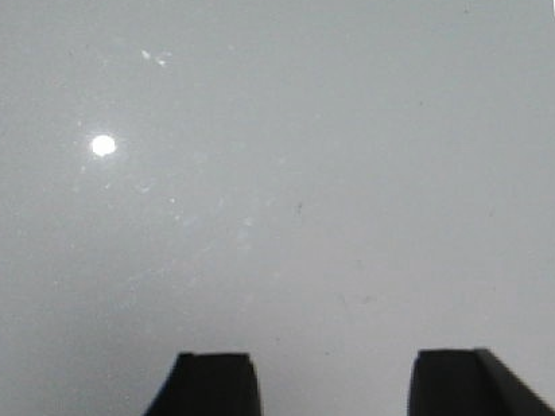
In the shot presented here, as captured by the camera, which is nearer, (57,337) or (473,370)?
(473,370)

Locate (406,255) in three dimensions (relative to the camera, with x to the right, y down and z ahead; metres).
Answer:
(0.069, 0.025, 0.353)

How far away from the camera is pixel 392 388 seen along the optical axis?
1.051 feet

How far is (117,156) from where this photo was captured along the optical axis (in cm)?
36.9

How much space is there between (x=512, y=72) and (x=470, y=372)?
36.1 centimetres

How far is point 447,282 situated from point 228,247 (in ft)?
0.387

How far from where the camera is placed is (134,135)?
37.6 centimetres

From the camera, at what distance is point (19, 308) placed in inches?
12.87

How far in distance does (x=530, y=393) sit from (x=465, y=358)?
0.044 ft

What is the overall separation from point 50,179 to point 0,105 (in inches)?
2.19

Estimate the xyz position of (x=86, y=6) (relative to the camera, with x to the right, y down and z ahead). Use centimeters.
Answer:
(-11.5, -12.2, 41.5)

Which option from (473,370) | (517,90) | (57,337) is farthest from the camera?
(517,90)

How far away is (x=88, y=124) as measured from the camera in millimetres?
377

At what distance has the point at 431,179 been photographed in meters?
0.376

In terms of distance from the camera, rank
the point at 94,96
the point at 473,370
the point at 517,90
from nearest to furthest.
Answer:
the point at 473,370
the point at 94,96
the point at 517,90

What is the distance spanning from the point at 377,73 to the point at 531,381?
0.659ft

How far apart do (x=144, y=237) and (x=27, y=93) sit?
0.365 feet

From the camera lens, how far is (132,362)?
31.8cm

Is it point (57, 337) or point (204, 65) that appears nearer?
point (57, 337)

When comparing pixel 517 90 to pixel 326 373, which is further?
pixel 517 90

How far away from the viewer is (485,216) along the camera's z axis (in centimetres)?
36.8

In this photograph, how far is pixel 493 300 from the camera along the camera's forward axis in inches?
13.58

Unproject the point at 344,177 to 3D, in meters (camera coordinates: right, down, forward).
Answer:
(0.038, -0.018, 0.373)
